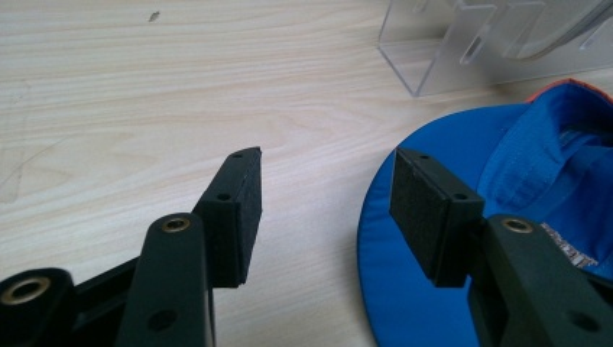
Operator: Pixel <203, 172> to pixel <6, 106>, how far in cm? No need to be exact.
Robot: 13 cm
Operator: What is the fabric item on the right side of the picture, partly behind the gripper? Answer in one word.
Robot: hat
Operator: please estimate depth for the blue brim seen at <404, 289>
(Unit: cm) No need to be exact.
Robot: 15 cm
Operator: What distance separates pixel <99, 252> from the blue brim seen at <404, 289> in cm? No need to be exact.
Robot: 14 cm
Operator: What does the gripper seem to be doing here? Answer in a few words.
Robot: reaching to grasp a hat
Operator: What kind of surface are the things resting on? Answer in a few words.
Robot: a light wood-grain tabletop
